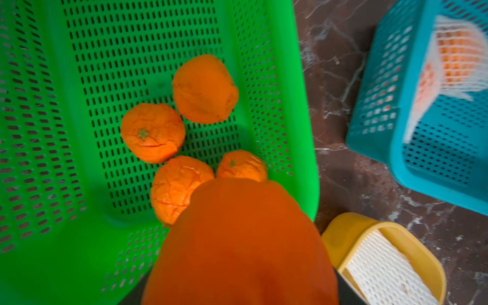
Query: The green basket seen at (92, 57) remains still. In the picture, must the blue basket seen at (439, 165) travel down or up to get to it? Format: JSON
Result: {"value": "up"}
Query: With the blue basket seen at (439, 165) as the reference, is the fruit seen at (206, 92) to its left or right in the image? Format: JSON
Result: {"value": "left"}
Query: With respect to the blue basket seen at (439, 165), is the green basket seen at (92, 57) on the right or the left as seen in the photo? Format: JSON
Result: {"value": "left"}
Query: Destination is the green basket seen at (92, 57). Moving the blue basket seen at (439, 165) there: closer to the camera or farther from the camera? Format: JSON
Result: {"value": "closer"}
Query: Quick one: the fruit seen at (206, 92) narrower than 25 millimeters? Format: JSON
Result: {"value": false}
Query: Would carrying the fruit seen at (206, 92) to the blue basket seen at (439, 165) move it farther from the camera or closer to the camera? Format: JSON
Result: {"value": "farther"}
